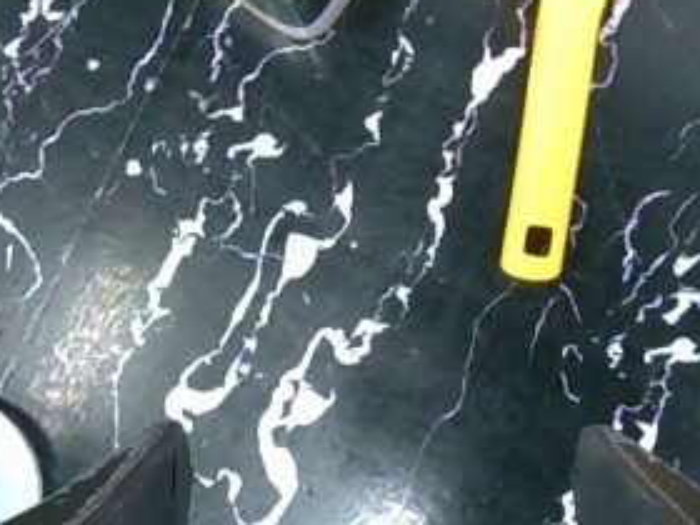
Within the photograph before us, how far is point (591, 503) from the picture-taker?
132 millimetres

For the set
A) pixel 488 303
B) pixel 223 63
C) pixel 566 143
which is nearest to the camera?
pixel 566 143

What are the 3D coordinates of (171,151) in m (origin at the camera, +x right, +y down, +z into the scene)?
(-0.075, -0.046, 0.419)

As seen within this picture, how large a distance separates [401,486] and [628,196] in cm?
14.9

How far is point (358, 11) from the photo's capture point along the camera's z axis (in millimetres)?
418

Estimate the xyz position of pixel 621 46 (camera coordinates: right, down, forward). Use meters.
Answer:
(0.112, -0.089, 0.403)

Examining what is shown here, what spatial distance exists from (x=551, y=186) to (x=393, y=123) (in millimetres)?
76

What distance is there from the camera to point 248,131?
41.6cm

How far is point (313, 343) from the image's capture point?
0.402m

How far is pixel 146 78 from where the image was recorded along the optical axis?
16.71 inches

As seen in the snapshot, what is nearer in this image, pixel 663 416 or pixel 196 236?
pixel 663 416

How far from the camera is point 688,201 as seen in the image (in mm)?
392

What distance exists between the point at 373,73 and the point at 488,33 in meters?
0.050

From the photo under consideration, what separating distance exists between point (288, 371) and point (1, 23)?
19.7 centimetres

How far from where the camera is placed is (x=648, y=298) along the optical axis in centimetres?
38.9

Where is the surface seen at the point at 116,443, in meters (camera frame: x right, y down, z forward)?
(-0.096, 0.075, 0.406)

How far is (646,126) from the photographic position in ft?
1.305

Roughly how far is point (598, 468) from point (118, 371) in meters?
0.309

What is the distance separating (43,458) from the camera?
0.408m

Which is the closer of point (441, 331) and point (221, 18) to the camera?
point (441, 331)

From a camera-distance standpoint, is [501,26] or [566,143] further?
[501,26]

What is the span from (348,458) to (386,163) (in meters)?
0.122

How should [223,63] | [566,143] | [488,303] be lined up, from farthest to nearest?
[223,63], [488,303], [566,143]
